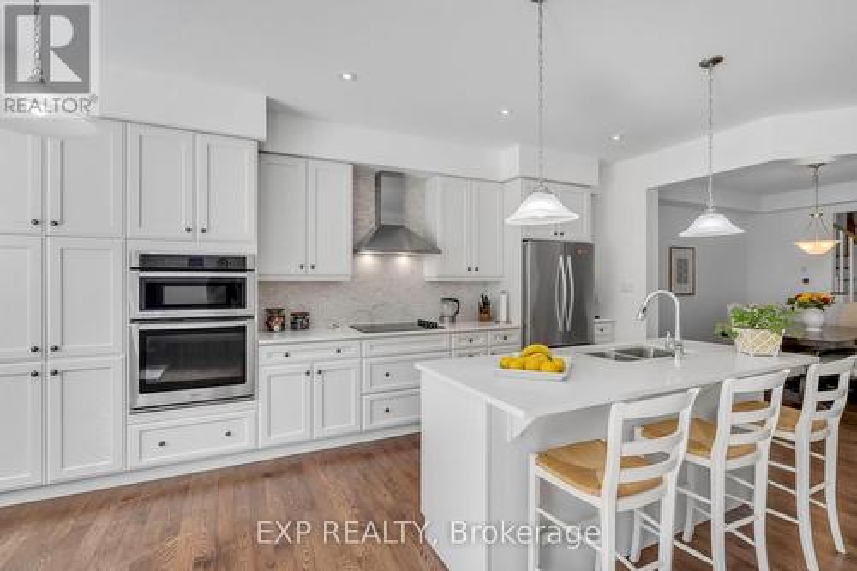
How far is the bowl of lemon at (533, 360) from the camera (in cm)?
187.6
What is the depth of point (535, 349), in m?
2.04
